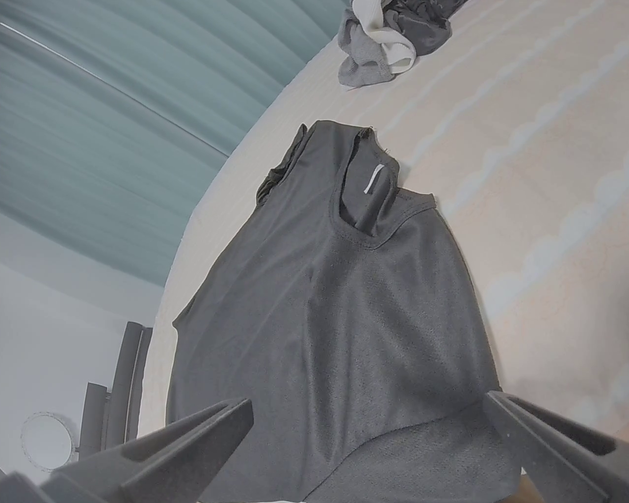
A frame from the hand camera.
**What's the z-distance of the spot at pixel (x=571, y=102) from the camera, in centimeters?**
Approximately 10.8 centimeters.

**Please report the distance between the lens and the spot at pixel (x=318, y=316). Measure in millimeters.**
About 208 millimeters from the camera.

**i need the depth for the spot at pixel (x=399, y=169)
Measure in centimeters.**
Around 20.8 centimeters.

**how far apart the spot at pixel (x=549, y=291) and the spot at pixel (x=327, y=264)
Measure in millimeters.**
Approximately 166 millimeters.

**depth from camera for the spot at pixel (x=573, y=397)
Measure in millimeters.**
64 millimeters from the camera.

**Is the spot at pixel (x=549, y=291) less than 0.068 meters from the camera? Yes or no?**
No

